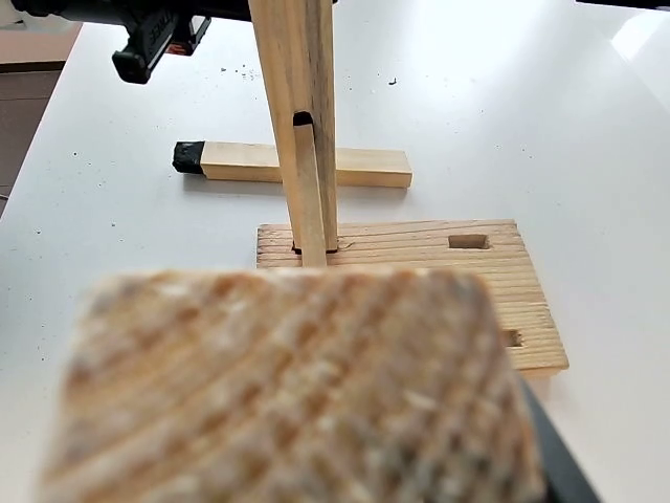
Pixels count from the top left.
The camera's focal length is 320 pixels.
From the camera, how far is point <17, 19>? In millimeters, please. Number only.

160

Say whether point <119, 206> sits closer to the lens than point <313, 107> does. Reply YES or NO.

NO

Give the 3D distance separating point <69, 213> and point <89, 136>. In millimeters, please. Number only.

102

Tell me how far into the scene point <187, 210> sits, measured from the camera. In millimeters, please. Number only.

312

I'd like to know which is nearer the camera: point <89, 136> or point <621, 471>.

point <621, 471>

